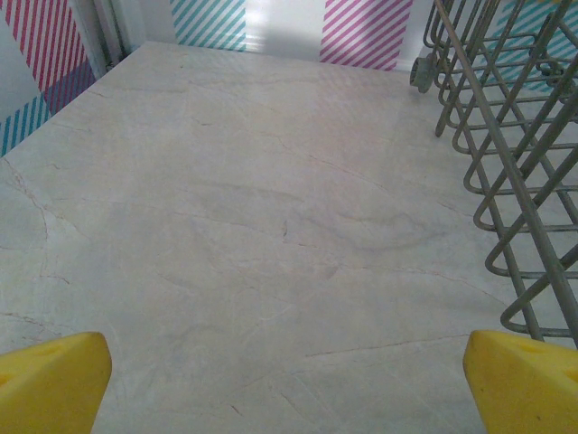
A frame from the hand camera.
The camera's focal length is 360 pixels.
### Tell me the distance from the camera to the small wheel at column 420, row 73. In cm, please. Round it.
Its depth is about 34 cm.

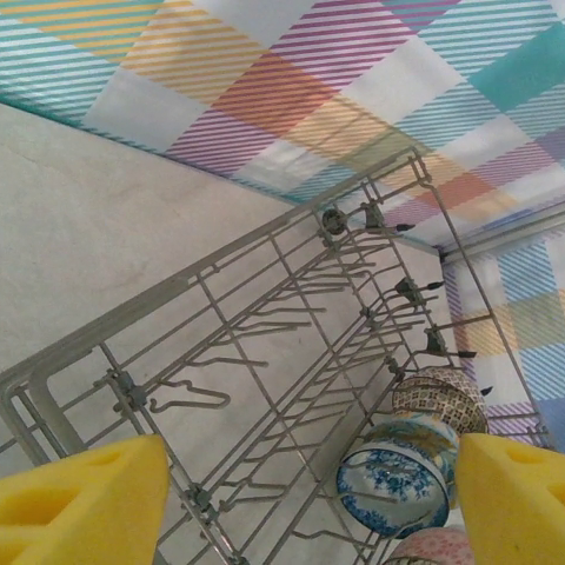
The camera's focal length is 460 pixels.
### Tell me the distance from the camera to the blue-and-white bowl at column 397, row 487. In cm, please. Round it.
Its depth is about 44 cm.

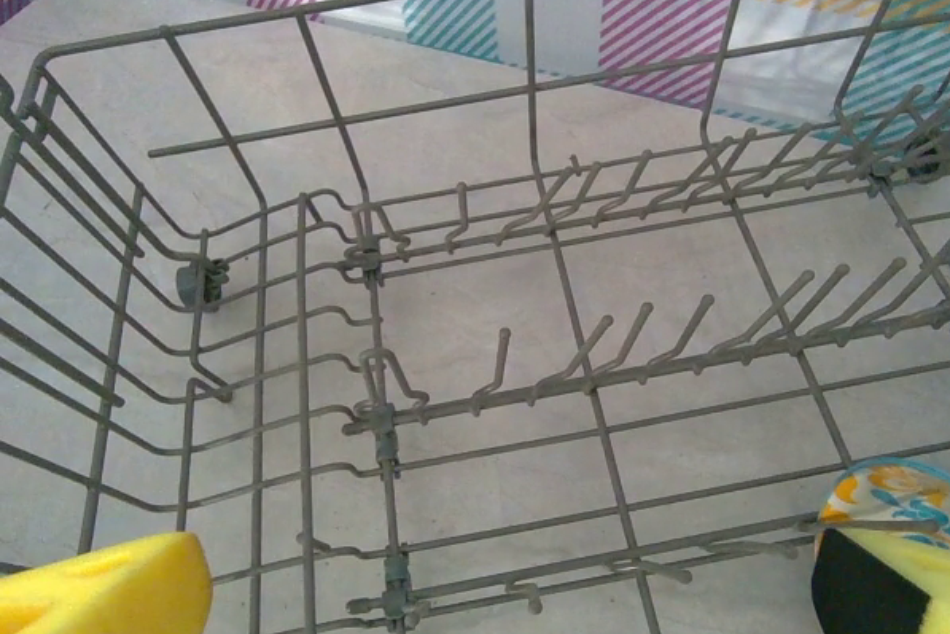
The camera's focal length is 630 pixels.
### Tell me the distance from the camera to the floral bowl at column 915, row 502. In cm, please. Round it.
Its depth is about 23 cm.

